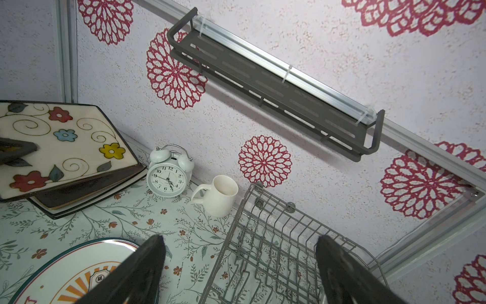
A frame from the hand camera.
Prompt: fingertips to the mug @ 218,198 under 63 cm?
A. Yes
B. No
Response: A

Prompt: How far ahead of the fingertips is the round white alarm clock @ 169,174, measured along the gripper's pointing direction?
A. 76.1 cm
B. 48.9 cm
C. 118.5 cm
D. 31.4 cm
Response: D

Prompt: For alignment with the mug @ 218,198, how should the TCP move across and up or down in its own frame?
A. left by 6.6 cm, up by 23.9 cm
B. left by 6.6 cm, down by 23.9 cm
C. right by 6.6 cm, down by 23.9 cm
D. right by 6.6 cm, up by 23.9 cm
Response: B

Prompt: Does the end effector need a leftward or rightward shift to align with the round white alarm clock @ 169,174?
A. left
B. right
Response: A

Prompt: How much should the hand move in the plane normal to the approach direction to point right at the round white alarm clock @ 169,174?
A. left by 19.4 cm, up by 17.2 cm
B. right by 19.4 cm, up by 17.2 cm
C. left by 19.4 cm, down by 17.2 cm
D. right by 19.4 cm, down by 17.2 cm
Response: C

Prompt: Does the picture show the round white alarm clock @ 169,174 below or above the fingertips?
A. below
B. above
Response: B

